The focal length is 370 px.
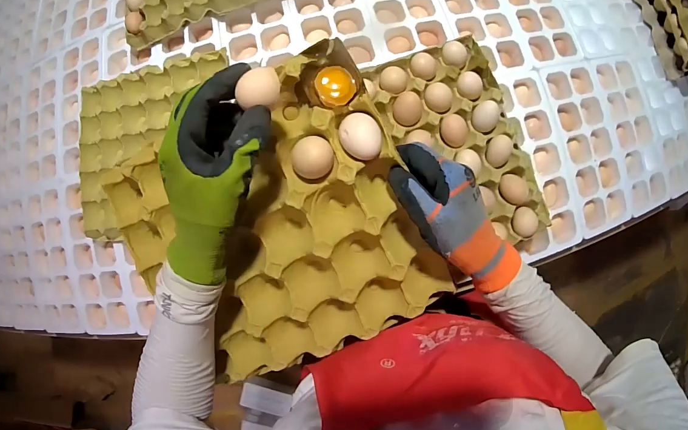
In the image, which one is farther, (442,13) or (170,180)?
(442,13)

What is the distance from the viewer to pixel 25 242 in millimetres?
569

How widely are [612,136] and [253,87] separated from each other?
0.63 meters

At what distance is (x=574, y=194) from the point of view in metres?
0.54

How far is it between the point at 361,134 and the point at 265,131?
0.293 feet

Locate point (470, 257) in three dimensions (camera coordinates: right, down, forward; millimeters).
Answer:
(108, 39, 305)

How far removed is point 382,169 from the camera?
357 millimetres

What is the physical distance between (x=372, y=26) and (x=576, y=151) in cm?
42.4

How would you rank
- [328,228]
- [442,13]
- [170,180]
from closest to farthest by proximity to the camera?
[170,180], [328,228], [442,13]

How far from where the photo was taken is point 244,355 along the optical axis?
1.242 ft

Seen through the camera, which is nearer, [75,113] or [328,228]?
[328,228]

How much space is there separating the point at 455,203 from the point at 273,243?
0.17 m

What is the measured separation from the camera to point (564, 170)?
1.769ft

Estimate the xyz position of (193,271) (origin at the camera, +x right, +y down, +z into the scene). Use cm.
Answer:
(-11.5, 4.6, 26.9)

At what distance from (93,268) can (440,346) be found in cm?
59.1

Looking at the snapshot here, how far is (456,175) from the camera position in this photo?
0.30 meters

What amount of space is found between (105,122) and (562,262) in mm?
1830

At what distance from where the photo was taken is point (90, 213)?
0.52m

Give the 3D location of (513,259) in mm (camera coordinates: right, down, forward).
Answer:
(150, 44, 306)

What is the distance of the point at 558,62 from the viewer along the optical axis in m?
0.54

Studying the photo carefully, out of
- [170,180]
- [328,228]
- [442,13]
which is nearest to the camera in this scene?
[170,180]

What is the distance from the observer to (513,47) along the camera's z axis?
0.57 metres
